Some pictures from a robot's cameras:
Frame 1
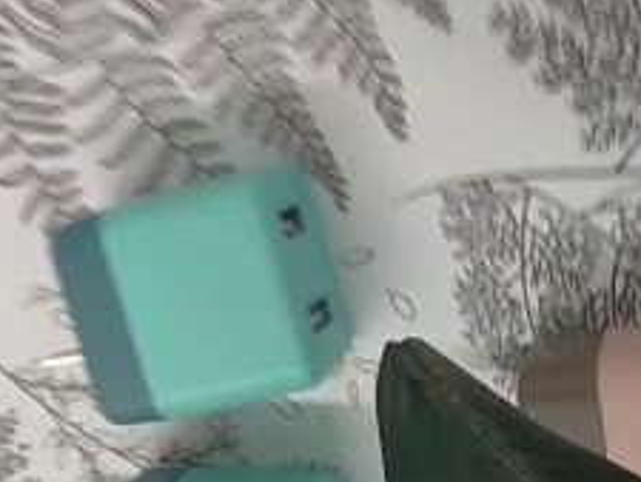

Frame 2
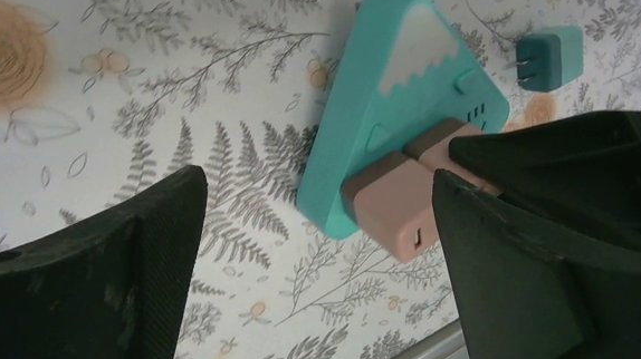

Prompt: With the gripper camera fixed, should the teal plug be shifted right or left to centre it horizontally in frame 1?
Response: right

